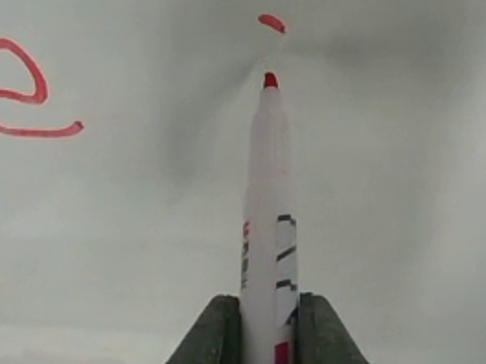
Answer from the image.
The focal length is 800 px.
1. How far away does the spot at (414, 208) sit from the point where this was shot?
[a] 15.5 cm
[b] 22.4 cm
b
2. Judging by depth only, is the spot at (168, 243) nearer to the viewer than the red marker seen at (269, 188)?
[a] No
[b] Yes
a
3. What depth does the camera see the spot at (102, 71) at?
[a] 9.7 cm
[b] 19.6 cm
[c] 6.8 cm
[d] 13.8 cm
b
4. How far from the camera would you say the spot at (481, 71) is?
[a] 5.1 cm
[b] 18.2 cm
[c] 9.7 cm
b
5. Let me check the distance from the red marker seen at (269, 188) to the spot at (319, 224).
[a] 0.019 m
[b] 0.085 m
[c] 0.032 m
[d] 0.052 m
b
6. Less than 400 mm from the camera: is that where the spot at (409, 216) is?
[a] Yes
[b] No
a
